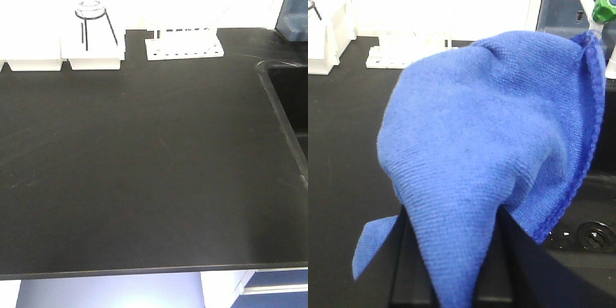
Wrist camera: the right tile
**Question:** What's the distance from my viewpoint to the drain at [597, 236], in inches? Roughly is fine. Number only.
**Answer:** 29

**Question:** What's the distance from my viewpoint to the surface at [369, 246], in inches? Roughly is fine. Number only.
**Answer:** 6

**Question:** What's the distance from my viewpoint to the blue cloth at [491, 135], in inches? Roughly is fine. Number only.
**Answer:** 4

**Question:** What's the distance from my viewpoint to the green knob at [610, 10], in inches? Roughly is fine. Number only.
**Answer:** 17

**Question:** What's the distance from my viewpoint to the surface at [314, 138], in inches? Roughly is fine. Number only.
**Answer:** 22

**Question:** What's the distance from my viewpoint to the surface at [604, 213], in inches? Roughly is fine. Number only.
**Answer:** 31

